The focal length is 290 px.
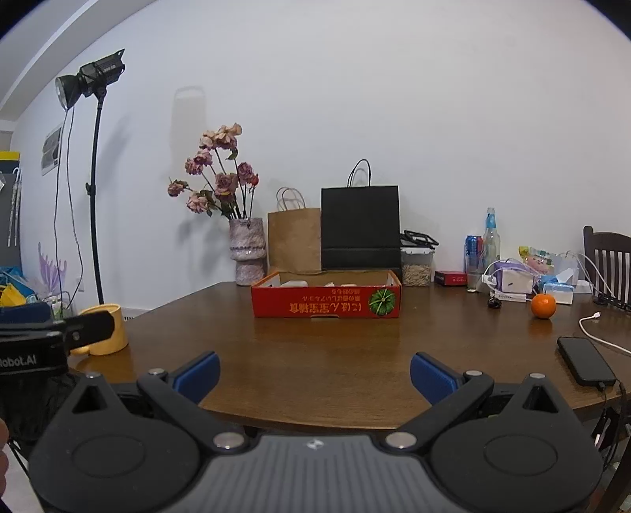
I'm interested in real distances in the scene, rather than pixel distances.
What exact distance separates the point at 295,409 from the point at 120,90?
1.844 m

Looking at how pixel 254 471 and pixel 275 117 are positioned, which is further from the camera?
pixel 275 117

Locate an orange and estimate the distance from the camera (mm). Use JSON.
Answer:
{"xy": [543, 306], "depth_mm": 506}

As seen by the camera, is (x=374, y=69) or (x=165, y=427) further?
(x=374, y=69)

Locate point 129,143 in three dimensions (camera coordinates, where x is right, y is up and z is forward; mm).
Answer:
(-962, 729, 1159)

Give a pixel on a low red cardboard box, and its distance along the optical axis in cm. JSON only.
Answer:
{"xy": [326, 301], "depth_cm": 62.3}

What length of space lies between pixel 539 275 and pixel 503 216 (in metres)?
0.308

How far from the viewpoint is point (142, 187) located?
3.887 ft

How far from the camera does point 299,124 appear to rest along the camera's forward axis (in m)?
0.984

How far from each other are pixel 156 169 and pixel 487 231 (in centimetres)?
141.0

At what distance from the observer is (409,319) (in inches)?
23.63

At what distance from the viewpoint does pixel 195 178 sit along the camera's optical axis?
1.104 meters

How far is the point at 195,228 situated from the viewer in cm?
116.1

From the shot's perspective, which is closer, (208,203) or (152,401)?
(152,401)

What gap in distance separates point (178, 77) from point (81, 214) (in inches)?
38.98

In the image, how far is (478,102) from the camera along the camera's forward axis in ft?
2.674

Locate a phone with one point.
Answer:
(586, 360)

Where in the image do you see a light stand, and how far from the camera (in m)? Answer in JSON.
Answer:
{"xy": [94, 178], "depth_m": 0.855}

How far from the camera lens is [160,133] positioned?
1111 mm

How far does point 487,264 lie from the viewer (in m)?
0.859

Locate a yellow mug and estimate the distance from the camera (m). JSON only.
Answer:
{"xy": [120, 334], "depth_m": 0.459}

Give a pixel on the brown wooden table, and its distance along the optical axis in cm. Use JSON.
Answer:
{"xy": [316, 355], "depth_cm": 45.3}

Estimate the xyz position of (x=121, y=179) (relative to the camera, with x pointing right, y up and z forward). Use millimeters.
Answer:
(-1011, 548, 1207)
